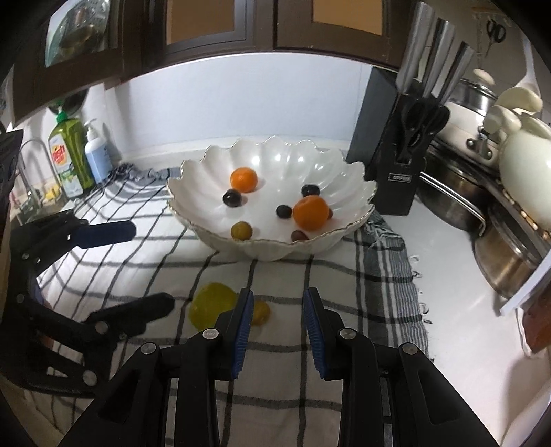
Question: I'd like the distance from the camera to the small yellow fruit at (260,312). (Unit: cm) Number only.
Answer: 18.4

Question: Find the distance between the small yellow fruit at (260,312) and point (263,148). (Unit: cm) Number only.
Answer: 30.4

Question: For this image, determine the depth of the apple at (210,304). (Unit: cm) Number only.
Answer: 16.1

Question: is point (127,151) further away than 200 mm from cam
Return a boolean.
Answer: true

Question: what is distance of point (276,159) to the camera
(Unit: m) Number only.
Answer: 0.377

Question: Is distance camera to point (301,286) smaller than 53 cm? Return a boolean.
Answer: true

